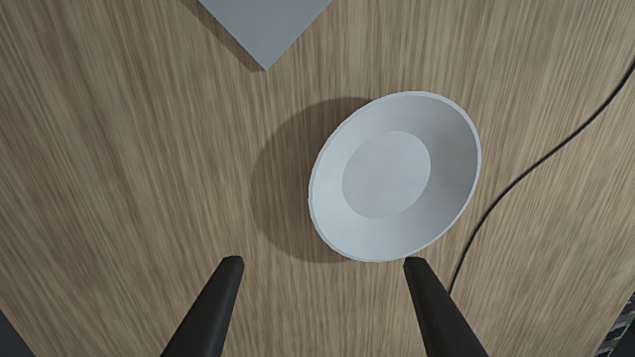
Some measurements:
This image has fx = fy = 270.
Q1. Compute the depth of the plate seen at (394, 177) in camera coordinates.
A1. 22.6 cm

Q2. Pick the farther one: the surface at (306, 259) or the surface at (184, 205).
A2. The surface at (306, 259)

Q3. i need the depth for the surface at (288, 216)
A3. 22.3 cm

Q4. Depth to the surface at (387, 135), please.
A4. 20.9 cm

